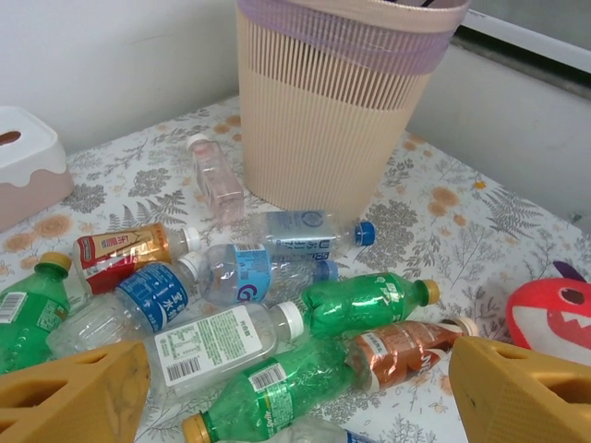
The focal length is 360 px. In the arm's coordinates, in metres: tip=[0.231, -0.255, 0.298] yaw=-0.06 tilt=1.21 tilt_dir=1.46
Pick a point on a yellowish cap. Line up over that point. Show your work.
Yellowish cap: at (58, 258)
Where the gripper would land: below the image
Error right in the image ≈ -0.229 m
Error up in the image ≈ 0.201 m
Image right, in the arm's axes = (cos(yaw), sin(yaw)) = (cos(-0.06), sin(-0.06)) = (0.998, -0.060)
Image up, in the arm's axes = (-sin(yaw), cos(yaw)) = (0.060, 0.998)
Move = error right × image right + error up × image up = -0.229 × (0.998, -0.060) + 0.201 × (0.060, 0.998) = (-0.216, 0.214) m
New position = tip + move = (0.231, -0.255) + (-0.216, 0.214) = (0.015, -0.041) m
Length of the move = √((-0.216)² + 0.214²) = 0.304 m
Lined up to begin with (within 0.02 m)? 0.304 ≥ 0.02, so no
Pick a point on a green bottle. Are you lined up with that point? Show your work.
Green bottle: at (33, 305)
Where the gripper would land: below the image
Error right in the image ≈ -0.220 m
Error up in the image ≈ 0.136 m
Image right, in the arm's axes = (cos(yaw), sin(yaw)) = (cos(-0.06), sin(-0.06)) = (0.998, -0.060)
Image up, in the arm's axes = (-sin(yaw), cos(yaw)) = (0.060, 0.998)
Move = error right × image right + error up × image up = -0.220 × (0.998, -0.060) + 0.136 × (0.060, 0.998) = (-0.211, 0.149) m
New position = tip + move = (0.231, -0.255) + (-0.211, 0.149) = (0.020, -0.106) m
Length of the move = √((-0.211)² + 0.149²) = 0.258 m
Lined up (within 0.02 m)? 0.258 ≥ 0.02, so no
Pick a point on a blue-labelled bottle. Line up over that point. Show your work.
Blue-labelled bottle: at (319, 234)
Where the gripper would land: below the image
Error right in the image ≈ 0.058 m
Error up in the image ≈ 0.259 m
Image right, in the arm's axes = (cos(yaw), sin(yaw)) = (cos(-0.06), sin(-0.06)) = (0.998, -0.060)
Image up, in the arm's axes = (-sin(yaw), cos(yaw)) = (0.060, 0.998)
Move = error right × image right + error up × image up = 0.058 × (0.998, -0.060) + 0.259 × (0.060, 0.998) = (0.073, 0.255) m
New position = tip + move = (0.231, -0.255) + (0.073, 0.255) = (0.304, 0.000) m
Length of the move = √(0.073² + 0.255²) = 0.265 m
Lined up to begin with (within 0.02 m)? 0.265 ≥ 0.02, so no
